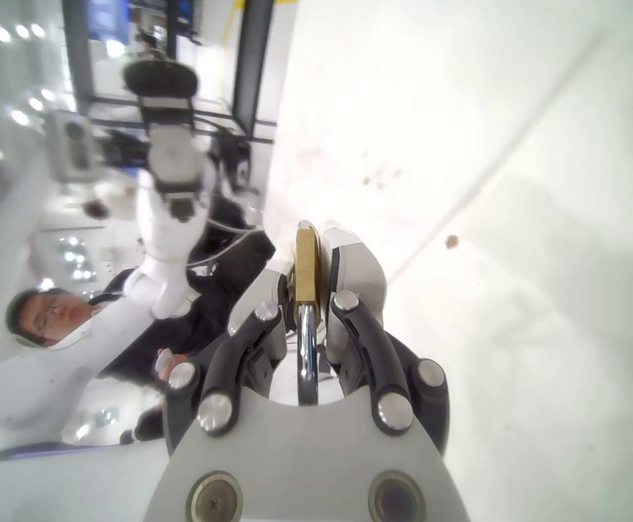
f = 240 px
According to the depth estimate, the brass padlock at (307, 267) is 0.09 m from the camera.
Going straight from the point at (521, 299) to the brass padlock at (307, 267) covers 0.19 m.
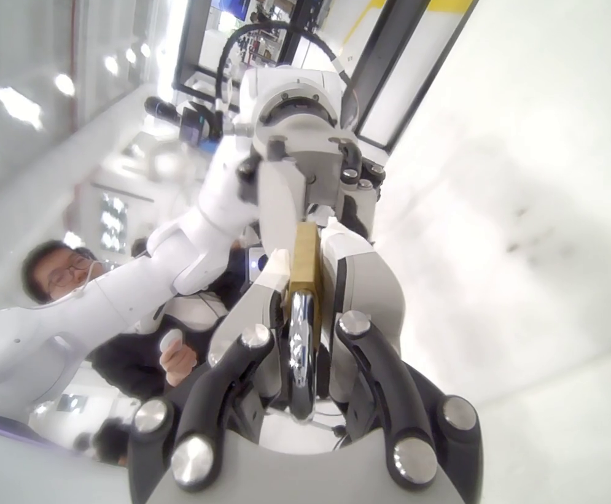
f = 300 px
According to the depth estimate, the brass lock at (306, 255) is 0.11 m from the camera.
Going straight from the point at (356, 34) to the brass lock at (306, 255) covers 3.70 m.
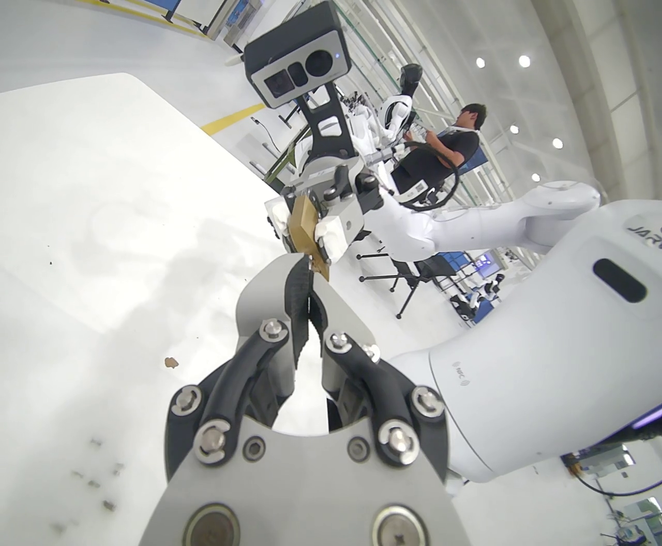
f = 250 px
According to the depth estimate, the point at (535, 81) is 3.55 m from the camera.
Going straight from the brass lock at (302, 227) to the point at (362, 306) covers 2.30 m.
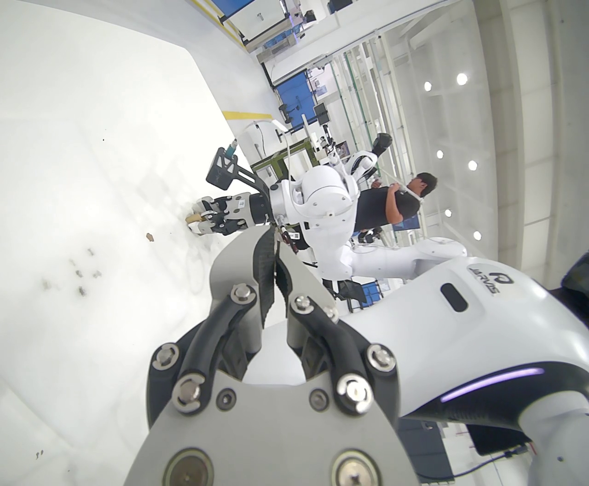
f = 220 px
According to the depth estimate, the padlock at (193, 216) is 0.41 m from the camera.
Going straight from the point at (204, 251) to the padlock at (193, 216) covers 0.07 m.
